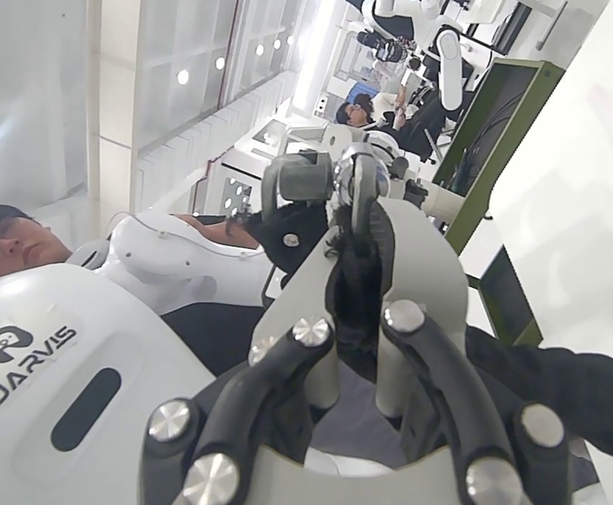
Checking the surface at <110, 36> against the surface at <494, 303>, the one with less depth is the surface at <494, 303>.
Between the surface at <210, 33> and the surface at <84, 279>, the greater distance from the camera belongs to the surface at <210, 33>.
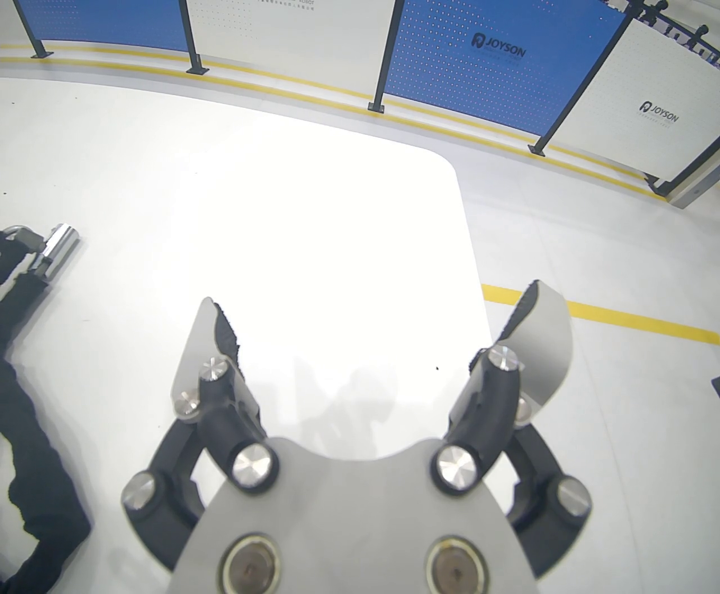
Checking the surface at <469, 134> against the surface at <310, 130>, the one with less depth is the surface at <310, 130>.
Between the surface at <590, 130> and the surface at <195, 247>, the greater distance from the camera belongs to the surface at <590, 130>.
